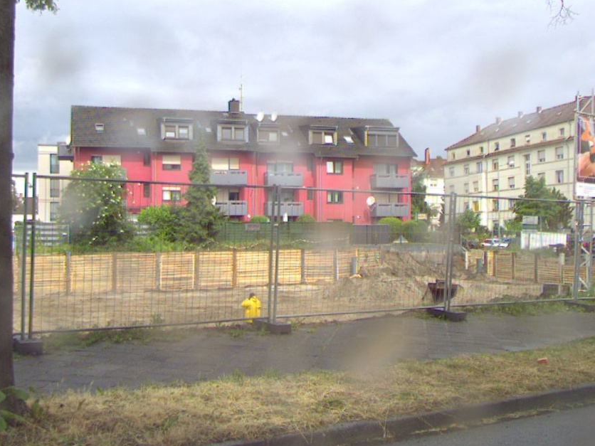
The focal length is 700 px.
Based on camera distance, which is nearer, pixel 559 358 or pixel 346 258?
pixel 559 358

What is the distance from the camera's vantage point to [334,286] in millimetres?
41459

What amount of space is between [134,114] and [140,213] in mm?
17392

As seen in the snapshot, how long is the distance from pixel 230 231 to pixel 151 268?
978 cm

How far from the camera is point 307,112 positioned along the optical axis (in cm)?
7518

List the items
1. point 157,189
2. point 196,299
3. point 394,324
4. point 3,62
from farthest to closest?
point 157,189
point 196,299
point 394,324
point 3,62

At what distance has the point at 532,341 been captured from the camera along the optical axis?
30.0ft

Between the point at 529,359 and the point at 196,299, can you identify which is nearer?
the point at 529,359

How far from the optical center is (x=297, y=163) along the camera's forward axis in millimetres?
69461

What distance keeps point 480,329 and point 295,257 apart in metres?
42.9

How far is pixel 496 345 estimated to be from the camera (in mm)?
8921

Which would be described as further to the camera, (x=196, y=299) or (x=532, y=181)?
(x=532, y=181)

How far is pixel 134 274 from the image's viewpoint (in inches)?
1776

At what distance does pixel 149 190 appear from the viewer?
6254 centimetres

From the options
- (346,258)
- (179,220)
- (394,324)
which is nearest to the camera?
(394,324)

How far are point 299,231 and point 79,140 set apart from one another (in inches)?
844

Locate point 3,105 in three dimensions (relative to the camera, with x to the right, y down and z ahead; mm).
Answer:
(-2015, -770, 4601)

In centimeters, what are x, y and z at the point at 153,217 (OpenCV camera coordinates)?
(-1098, -40, 5213)

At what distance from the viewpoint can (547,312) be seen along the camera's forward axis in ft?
40.3

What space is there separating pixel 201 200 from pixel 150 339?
4163cm

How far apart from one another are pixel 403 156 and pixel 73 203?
128ft

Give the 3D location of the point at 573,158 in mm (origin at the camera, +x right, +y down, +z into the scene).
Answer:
(6846, -1550, 18419)

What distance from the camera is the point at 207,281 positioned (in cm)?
4832
